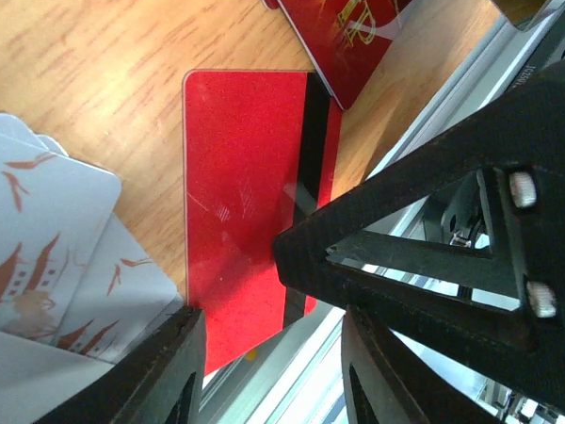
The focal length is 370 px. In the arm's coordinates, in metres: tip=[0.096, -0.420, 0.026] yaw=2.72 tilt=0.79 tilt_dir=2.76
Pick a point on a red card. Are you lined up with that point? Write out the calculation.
Red card: pixel (262, 129)
Spot straight below the gripper: (235, 297)
Offset right in the picture ≈ 0.010 m
Offset up in the picture ≈ 0.047 m
Picture right, in the arm's axes = (cos(yaw), sin(yaw)) = (cos(2.72), sin(2.72)) = (-0.912, 0.409)
Picture up, in the arm's axes = (-sin(yaw), cos(yaw)) = (-0.409, -0.912)
Move = offset right × picture right + offset up × picture up = 0.010 × (-0.912, 0.409) + 0.047 × (-0.409, -0.912) = (-0.028, -0.039) m
Goal = tip + move = (0.096, -0.420) + (-0.028, -0.039) = (0.068, -0.459) m
Length of the move = √((-0.028)² + (-0.039)²) = 0.048 m
Lined up (within 0.02 m)? 0.048 ≥ 0.02, so no
